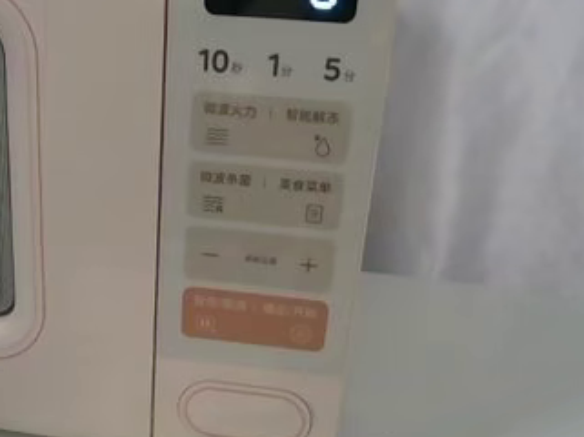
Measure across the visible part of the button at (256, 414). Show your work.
True size ≈ 5.7 cm
Opposite edges: (178, 407), (312, 420)
Size in pixels = √((312 - 178)² + (420 - 407)²) = 135 px
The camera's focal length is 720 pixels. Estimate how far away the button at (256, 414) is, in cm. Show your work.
Distance = focal length × true size / size in pixels = 720 × 5.7 / 135 = 30.4 cm
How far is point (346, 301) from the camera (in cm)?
27.6
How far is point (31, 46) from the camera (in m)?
0.266
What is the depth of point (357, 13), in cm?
24.0
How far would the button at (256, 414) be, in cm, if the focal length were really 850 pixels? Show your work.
Distance = focal length × true size / size in pixels = 850 × 5.7 / 135 = 35.9 cm
